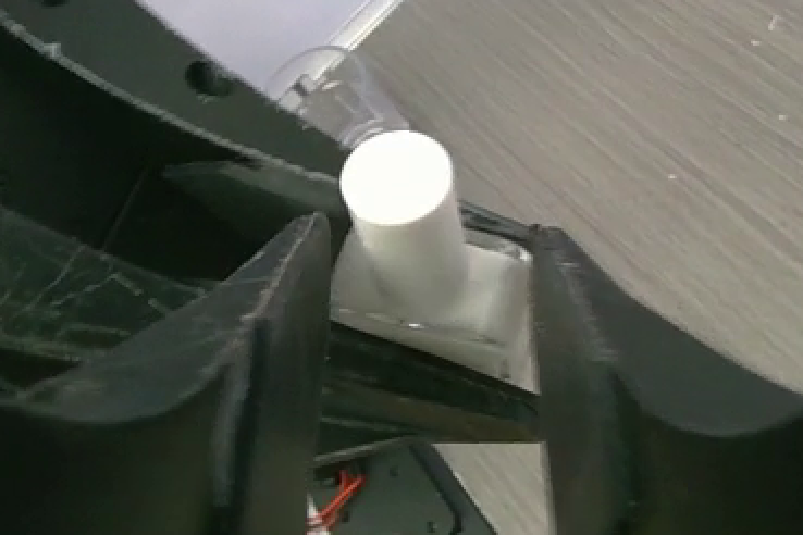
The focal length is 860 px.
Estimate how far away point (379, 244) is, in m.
0.122
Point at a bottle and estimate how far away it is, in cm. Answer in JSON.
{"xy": [436, 288], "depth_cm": 13.4}
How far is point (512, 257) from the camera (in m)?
0.151
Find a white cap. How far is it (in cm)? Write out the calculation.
Pixel: (397, 175)
Edges: (362, 243), (458, 207)
Size in pixels = √((458 - 362)² + (243 - 207)²) = 103 px
Real size ≈ 1.5 cm
Depth = focal length × real size / size in pixels = 860 × 1.5 / 103 = 12.5 cm
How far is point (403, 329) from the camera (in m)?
0.144
